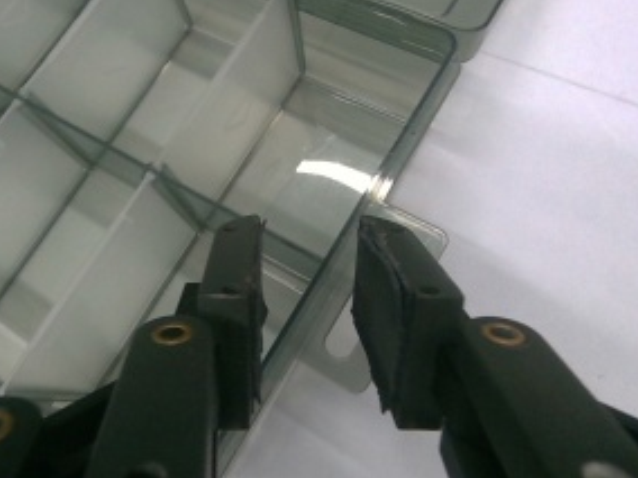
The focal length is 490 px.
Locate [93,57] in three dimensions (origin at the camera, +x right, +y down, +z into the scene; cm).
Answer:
(-6.9, -5.5, 14.2)

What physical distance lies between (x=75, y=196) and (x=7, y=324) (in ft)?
0.156

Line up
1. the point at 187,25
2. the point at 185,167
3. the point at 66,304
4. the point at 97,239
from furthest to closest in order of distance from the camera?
1. the point at 187,25
2. the point at 97,239
3. the point at 185,167
4. the point at 66,304

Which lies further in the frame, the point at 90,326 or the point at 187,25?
the point at 187,25

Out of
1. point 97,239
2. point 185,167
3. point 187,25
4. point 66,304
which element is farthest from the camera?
point 187,25

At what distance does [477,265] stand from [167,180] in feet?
0.295

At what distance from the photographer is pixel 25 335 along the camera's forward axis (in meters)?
0.147

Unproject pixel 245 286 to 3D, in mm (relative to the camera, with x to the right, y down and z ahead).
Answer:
(-11, 7, 74)

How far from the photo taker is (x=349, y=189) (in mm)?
155

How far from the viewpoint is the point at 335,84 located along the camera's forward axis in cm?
16.6

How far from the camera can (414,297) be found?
0.073 metres

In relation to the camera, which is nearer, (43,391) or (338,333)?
(43,391)

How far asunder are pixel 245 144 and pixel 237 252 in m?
0.078

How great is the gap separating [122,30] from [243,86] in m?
0.048

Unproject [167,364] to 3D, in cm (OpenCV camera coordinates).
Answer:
(-2.0, 1.7, 6.2)

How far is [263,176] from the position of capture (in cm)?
15.8

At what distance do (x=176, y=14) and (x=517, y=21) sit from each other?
11.6 centimetres

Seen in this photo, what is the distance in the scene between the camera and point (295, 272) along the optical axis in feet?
0.483

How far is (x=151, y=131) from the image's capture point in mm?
167

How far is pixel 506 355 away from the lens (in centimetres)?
6.8

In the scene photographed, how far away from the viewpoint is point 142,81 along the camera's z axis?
0.551 ft

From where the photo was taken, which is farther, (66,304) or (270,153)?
(270,153)

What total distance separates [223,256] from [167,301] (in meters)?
0.073
